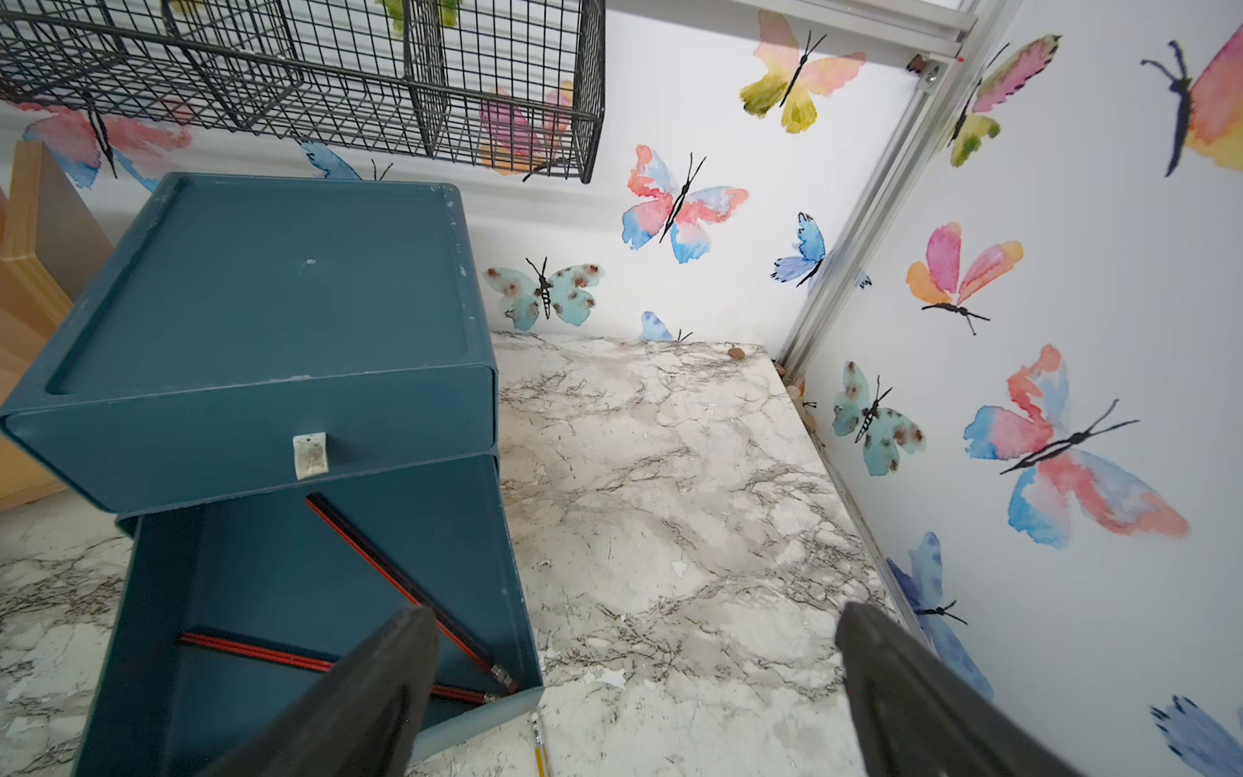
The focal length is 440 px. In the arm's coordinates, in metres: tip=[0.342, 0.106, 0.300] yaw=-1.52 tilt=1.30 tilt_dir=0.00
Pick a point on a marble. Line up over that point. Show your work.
Marble: pixel (688, 548)
Spot straight below the gripper: below the picture
Gap right in the picture ≈ 0.111 m
Gap up in the picture ≈ 0.183 m
Picture right, in the arm's axes = (cos(yaw), sin(yaw)) = (cos(-1.52), sin(-1.52)) = (0.051, -0.999)
Picture up, in the arm's axes = (-sin(yaw), cos(yaw)) = (0.999, 0.051)
Move = gap right × picture right + gap up × picture up = 0.111 × (0.051, -0.999) + 0.183 × (0.999, 0.051) = (0.188, -0.102) m
New position = tip + move = (0.342, 0.106) + (0.188, -0.102) = (0.530, 0.004) m
Length of the move = √(0.188² + (-0.102)²) = 0.214 m
Lined up to begin with (within 0.02 m)? 0.214 ≥ 0.02, so no
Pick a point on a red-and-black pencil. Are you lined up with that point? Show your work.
Red-and-black pencil: pixel (321, 506)
Spot straight below the gripper: below the picture
Gap right in the picture ≈ -0.181 m
Gap up in the picture ≈ 0.132 m
Picture right, in the arm's axes = (cos(yaw), sin(yaw)) = (cos(-1.52), sin(-1.52)) = (0.051, -0.999)
Picture up, in the arm's axes = (-sin(yaw), cos(yaw)) = (0.999, 0.051)
Move = gap right × picture right + gap up × picture up = -0.181 × (0.051, -0.999) + 0.132 × (0.999, 0.051) = (0.123, 0.188) m
New position = tip + move = (0.342, 0.106) + (0.123, 0.188) = (0.465, 0.294) m
Length of the move = √(0.123² + 0.188²) = 0.225 m
Lined up (within 0.02 m)? 0.225 ≥ 0.02, so no
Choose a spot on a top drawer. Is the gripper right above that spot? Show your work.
Top drawer: pixel (278, 311)
Spot straight below the gripper: below the picture
Gap right in the picture ≈ -0.176 m
Gap up in the picture ≈ 0.156 m
Picture right, in the arm's axes = (cos(yaw), sin(yaw)) = (cos(-1.52), sin(-1.52)) = (0.051, -0.999)
Picture up, in the arm's axes = (-sin(yaw), cos(yaw)) = (0.999, 0.051)
Move = gap right × picture right + gap up × picture up = -0.176 × (0.051, -0.999) + 0.156 × (0.999, 0.051) = (0.147, 0.184) m
New position = tip + move = (0.342, 0.106) + (0.147, 0.184) = (0.489, 0.290) m
Length of the move = √(0.147² + 0.184²) = 0.236 m
Lined up (within 0.02 m)? 0.236 ≥ 0.02, so no
